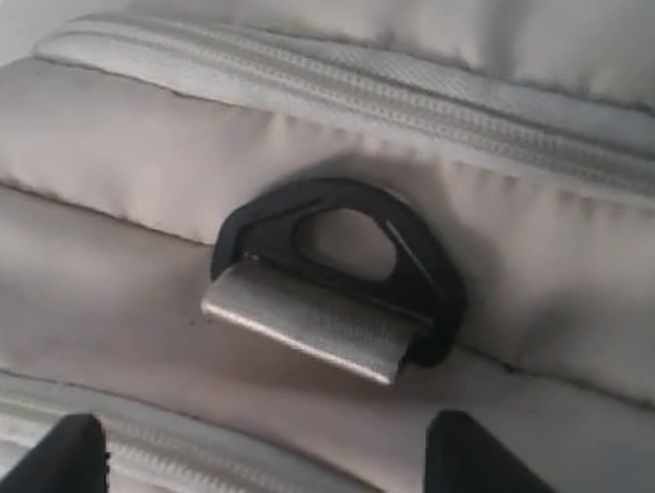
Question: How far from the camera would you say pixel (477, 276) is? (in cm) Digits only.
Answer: 15.3

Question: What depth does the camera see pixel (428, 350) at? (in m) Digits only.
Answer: 0.157

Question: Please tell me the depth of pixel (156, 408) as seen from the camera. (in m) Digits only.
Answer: 0.165

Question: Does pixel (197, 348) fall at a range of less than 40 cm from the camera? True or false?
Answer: true

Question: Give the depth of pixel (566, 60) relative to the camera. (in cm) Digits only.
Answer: 14.4

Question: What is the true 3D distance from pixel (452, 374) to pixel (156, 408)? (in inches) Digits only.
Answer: 2.3

